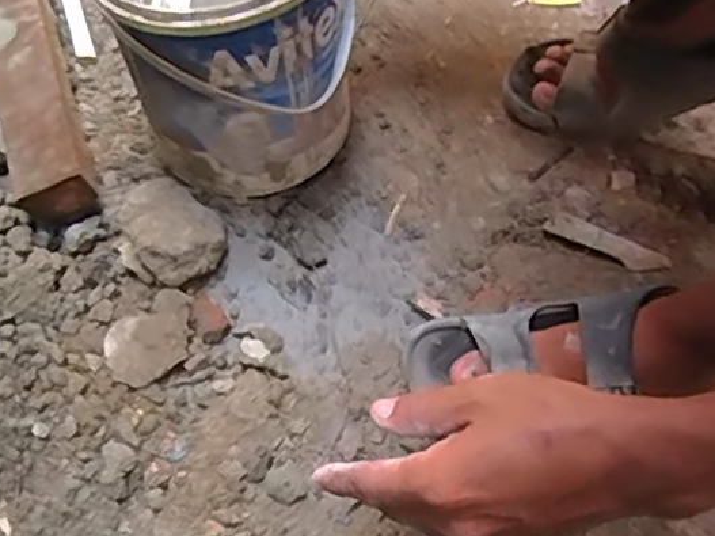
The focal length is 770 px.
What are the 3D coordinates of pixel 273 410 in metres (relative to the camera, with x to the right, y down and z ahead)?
(-0.061, 0.102, 0.542)

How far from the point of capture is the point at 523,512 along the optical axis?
32.9 centimetres

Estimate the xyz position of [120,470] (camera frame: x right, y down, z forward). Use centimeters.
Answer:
(-16.6, 14.1, 51.9)

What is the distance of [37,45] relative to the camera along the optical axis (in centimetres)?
66.6

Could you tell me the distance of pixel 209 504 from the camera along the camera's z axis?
0.514m

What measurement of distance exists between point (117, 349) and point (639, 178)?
17.62 inches

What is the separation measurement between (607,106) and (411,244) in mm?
194

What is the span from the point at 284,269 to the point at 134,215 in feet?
0.414

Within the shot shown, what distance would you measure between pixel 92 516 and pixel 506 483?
31.6 cm

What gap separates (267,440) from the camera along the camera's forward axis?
1.751 ft

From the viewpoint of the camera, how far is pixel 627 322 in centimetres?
50.4

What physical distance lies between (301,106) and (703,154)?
0.343 m

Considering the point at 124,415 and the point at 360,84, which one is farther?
the point at 360,84

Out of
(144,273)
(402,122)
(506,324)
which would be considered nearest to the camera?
(506,324)

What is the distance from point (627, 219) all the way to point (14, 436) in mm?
507

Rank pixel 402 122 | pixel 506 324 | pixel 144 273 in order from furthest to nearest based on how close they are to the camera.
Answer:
pixel 402 122 > pixel 144 273 > pixel 506 324

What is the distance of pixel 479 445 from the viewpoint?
333 mm

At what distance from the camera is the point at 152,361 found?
55.3 cm

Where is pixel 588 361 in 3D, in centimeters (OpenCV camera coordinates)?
(14.6, 6.0, 50.3)

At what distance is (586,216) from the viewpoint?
647 millimetres

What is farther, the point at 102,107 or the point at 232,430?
the point at 102,107

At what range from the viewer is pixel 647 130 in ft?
2.206

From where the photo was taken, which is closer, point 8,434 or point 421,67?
point 8,434
